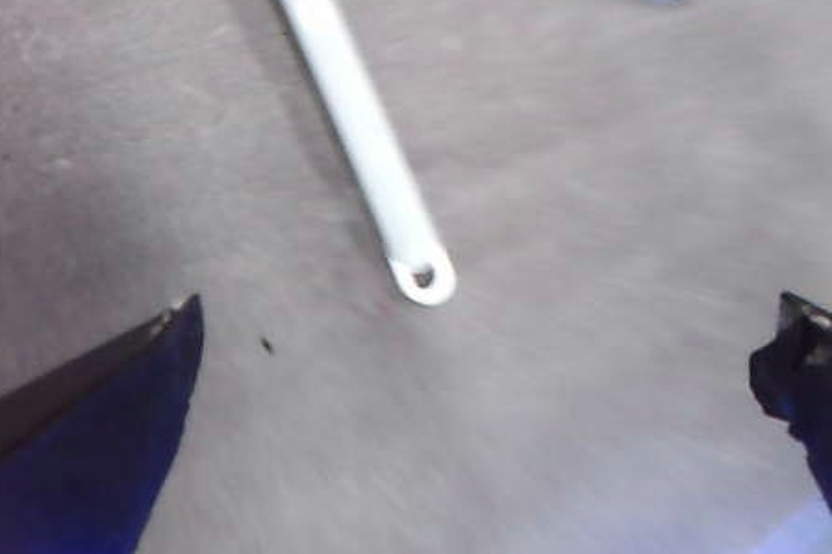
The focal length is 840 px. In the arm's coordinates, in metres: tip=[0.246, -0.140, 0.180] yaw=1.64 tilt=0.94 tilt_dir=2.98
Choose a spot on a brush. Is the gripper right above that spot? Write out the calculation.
Brush: pixel (338, 80)
Spot straight below the gripper: (336, 503)
Offset right in the picture ≈ -0.017 m
Offset up in the picture ≈ 0.152 m
Picture right, in the arm's axes = (cos(yaw), sin(yaw)) = (cos(1.64), sin(1.64)) = (-0.069, 0.998)
Picture up, in the arm's axes = (-sin(yaw), cos(yaw)) = (-0.998, -0.069)
Move = offset right · picture right + offset up · picture up = -0.017 · (-0.069, 0.998) + 0.152 · (-0.998, -0.069) = (-0.151, -0.027) m
New position = tip + move = (0.246, -0.140) + (-0.151, -0.027) = (0.095, -0.167) m
Length of the move = √((-0.151)² + (-0.027)²) = 0.153 m
Lined up (within 0.02 m)? 0.153 ≥ 0.02, so no
